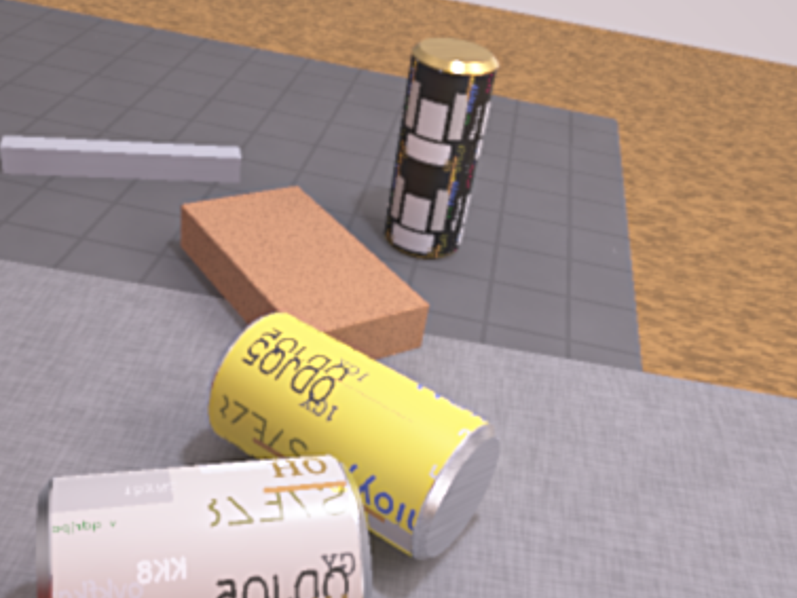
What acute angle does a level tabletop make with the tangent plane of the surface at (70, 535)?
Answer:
Approximately 17 degrees.
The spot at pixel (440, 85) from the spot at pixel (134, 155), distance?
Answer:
Approximately 231 mm.
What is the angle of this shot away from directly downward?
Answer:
Approximately 58 degrees.
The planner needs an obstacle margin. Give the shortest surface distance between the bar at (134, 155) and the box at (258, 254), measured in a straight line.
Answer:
Approximately 73 mm.
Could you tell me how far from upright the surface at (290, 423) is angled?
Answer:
Approximately 27 degrees.
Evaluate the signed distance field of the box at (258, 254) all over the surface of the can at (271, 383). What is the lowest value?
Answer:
Approximately 13 mm.
